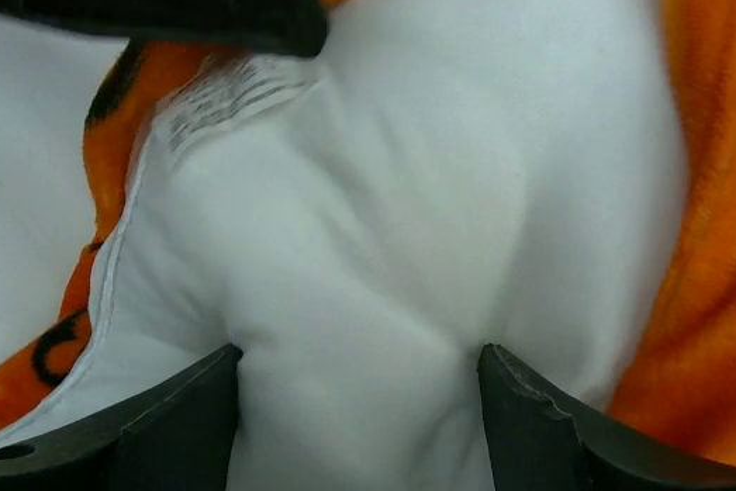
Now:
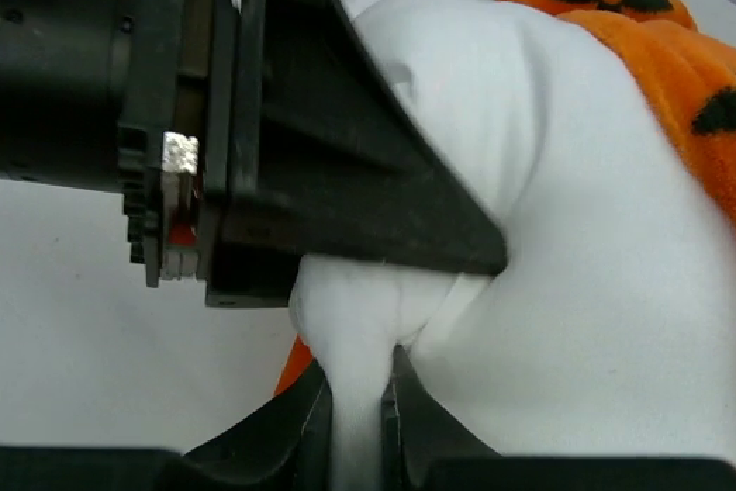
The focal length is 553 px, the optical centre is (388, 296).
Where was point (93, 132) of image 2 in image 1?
out of view
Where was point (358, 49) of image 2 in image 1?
moved
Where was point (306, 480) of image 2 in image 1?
on the gripper
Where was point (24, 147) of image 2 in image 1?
out of view
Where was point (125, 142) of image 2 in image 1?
moved
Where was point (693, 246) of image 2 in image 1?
out of view
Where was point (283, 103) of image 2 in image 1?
out of view
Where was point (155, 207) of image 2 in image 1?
moved
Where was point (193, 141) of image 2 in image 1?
out of view
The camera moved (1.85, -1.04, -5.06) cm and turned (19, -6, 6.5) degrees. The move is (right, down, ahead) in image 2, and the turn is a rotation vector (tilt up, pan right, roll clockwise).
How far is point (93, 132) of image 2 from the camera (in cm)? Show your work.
Match in image 1: out of view, so can't triangulate
Depth ≈ 13.1 cm
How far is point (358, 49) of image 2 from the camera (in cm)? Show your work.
Match in image 1: it moved, so can't triangulate
Depth ≈ 14.3 cm
